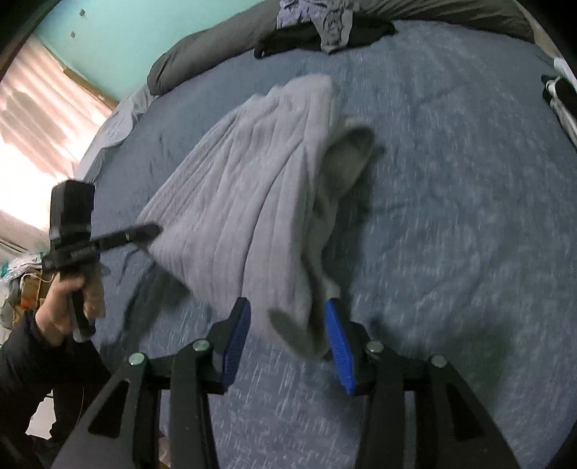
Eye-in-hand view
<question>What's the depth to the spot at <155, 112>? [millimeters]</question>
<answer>796 millimeters, roughly.</answer>
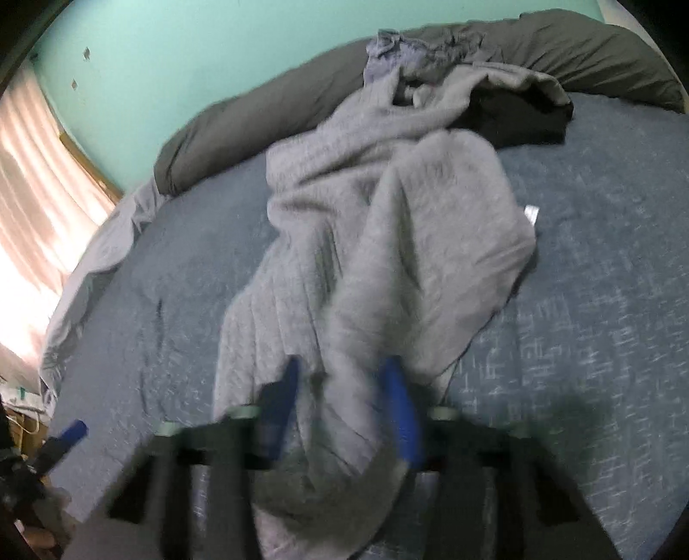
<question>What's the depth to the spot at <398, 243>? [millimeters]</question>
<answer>163 millimeters, roughly.</answer>
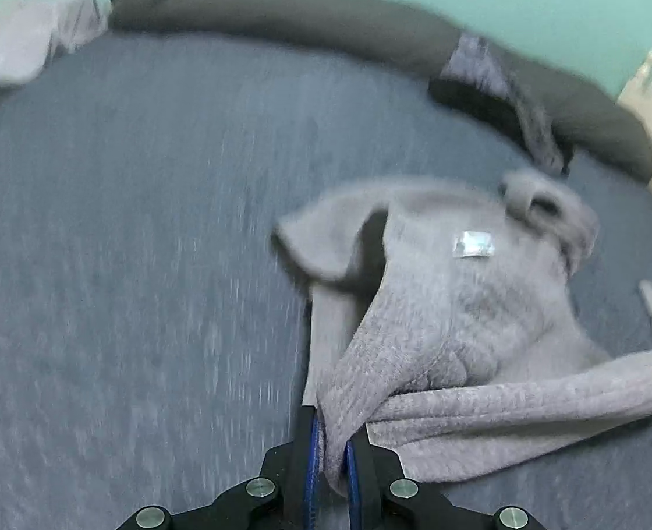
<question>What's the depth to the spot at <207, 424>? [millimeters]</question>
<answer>204 millimeters, roughly.</answer>
